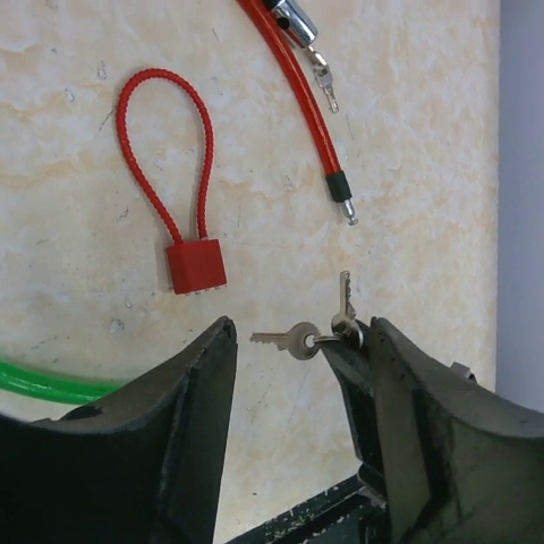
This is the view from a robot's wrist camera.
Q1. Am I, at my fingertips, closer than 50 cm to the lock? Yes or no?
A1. yes

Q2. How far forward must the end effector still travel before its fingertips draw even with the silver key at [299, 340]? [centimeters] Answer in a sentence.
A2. To be level with the silver key at [299, 340], the gripper must still advance 0.7 cm.

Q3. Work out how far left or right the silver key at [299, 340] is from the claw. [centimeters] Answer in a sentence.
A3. The lateral shift required before the jaws line up with the silver key at [299, 340] is 0.2 cm to the left.

